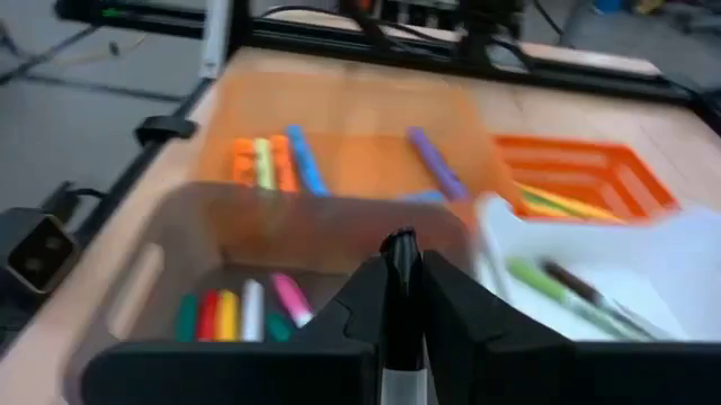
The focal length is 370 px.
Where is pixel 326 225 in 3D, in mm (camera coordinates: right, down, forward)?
(-26, 15, 259)

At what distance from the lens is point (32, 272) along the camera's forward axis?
0.235 metres

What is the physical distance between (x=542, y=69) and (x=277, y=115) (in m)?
0.428

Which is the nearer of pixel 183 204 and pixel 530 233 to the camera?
pixel 183 204

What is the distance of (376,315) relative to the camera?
67 mm

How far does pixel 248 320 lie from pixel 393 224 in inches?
4.59

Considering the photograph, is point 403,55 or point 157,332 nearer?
point 157,332

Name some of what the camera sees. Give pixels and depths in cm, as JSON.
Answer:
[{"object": "black marker", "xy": [397, 259], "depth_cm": 9.0}]

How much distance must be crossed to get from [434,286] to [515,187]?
24.0 centimetres

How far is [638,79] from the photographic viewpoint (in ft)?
1.898

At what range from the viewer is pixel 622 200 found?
1.182 ft

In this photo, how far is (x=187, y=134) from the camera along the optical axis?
384 mm

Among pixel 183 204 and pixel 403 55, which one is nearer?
pixel 183 204

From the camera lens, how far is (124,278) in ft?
0.643

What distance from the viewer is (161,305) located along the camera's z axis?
22.7 cm

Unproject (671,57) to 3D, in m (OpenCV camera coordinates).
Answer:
(2.371, -1.125, 2.773)

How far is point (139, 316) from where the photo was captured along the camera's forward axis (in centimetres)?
20.3

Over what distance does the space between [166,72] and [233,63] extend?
5.949 feet
